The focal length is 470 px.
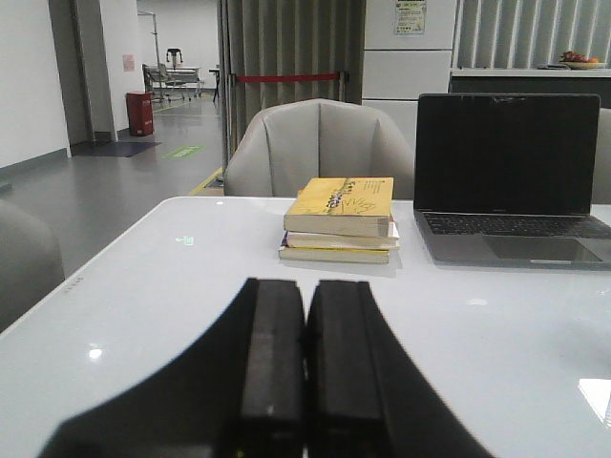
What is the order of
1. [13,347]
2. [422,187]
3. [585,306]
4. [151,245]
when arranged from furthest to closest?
[422,187] → [151,245] → [585,306] → [13,347]

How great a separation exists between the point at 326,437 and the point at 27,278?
78.3 centimetres

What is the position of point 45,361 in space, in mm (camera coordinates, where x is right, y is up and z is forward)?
(-242, -142, 438)

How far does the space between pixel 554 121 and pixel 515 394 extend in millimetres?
556

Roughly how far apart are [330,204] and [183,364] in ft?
1.979

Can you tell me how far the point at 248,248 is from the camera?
27.27 inches

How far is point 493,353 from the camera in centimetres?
45.0

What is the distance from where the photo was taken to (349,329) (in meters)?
0.092

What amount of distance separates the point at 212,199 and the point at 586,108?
0.685m

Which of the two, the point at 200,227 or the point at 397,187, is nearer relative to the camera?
the point at 200,227

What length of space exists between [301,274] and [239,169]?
543 millimetres

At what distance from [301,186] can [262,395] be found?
112.6 centimetres

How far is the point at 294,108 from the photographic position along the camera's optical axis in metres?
1.199

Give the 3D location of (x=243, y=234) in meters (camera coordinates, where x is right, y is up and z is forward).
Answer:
(-0.099, -0.042, 0.747)

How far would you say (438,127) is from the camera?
0.807 m

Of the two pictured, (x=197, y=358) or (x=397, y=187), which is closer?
(x=197, y=358)

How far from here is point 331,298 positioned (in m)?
0.103

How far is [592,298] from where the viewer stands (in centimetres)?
55.2

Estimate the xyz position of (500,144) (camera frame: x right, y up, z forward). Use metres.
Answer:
(0.333, 0.108, 0.805)

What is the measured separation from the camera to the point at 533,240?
0.696m

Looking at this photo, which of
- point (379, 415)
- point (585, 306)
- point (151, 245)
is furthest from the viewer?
point (151, 245)

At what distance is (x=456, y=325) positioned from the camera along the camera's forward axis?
495mm
